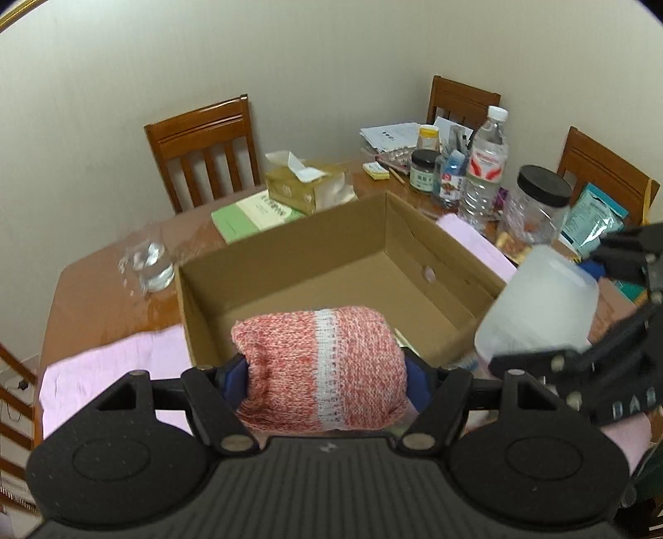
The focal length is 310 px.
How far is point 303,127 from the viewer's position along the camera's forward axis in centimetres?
116.0

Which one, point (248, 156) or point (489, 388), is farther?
point (248, 156)

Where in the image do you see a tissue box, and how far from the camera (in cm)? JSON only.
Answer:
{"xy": [298, 184], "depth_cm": 48.3}

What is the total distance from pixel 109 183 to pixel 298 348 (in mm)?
1188

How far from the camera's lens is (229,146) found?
103.0 centimetres

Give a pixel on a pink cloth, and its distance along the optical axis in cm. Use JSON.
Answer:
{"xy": [107, 373], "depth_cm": 33.2}

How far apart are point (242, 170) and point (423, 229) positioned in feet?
3.12

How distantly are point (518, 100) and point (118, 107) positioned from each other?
58.14 inches

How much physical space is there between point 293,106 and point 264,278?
97.4 centimetres

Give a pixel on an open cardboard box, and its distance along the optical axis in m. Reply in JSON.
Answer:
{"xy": [286, 261], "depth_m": 0.393}

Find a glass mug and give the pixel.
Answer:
(151, 263)

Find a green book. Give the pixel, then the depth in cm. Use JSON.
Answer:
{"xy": [252, 213], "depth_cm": 54.6}

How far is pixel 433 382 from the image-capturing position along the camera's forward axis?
0.337 feet

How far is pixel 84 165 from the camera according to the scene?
2.666 ft

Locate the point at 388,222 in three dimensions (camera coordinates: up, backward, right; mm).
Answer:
(79, -427, 86)

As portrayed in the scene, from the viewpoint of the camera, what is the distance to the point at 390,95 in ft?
3.99

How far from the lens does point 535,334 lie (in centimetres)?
13.1

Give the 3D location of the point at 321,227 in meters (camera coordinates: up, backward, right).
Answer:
(0.064, -0.386, -0.009)

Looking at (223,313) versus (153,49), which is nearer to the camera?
(223,313)

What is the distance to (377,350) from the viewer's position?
0.13 meters

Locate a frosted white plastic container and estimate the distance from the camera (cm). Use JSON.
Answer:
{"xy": [538, 302], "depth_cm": 14.3}

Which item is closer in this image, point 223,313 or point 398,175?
point 223,313

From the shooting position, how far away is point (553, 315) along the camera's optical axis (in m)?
0.14
